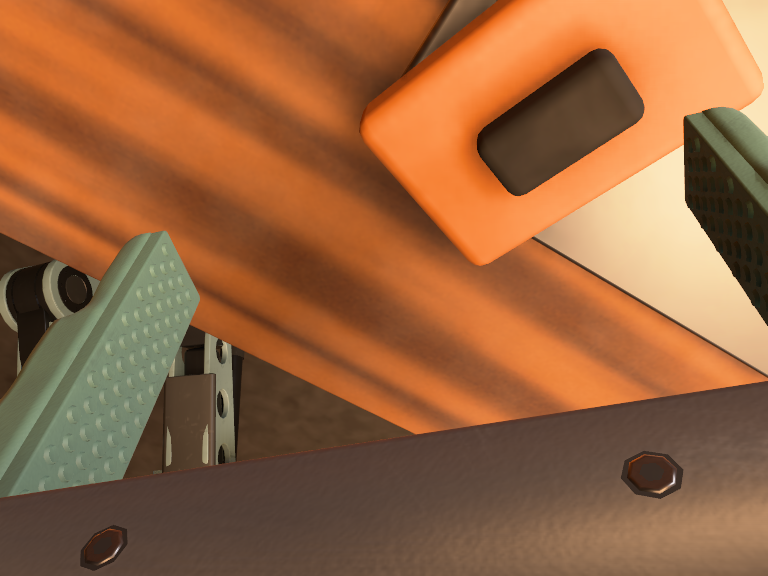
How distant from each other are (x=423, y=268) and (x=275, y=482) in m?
0.307

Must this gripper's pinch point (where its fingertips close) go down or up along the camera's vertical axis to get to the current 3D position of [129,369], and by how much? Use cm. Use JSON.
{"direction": "down", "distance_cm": 3.1}

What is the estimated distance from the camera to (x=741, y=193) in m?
0.112

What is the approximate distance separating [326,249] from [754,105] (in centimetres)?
21.0

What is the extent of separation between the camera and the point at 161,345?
143 millimetres

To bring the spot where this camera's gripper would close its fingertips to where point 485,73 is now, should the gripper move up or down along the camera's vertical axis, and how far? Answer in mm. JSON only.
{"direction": "up", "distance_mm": 67}

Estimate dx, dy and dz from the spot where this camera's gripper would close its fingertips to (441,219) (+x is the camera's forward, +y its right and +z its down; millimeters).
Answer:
(156, 18, -15)

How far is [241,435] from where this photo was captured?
1.728 m

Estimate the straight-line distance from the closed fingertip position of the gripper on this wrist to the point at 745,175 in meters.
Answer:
0.064

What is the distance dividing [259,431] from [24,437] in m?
1.662

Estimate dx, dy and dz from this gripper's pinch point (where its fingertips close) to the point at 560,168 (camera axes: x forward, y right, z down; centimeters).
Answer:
(11.7, 6.1, -3.0)

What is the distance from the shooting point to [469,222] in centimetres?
30.7

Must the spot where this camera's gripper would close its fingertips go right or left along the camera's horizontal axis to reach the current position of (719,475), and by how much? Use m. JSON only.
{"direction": "right", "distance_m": 0.019}

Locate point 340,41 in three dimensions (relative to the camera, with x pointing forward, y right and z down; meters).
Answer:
(0.306, -0.019, -0.109)

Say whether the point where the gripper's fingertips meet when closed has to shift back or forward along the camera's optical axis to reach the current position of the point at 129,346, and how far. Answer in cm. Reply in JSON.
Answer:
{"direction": "back", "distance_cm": 2.1}

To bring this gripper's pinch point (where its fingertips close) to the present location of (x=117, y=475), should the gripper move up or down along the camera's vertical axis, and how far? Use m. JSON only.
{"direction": "down", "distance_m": 0.048}

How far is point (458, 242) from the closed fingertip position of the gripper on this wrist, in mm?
165

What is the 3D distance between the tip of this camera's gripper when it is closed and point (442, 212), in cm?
15.6

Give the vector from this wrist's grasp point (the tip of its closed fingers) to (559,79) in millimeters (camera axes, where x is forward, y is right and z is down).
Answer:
(106, 58, -61)

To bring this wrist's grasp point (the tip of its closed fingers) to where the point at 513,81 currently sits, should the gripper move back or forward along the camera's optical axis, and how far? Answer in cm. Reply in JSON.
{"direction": "forward", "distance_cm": 11.8}
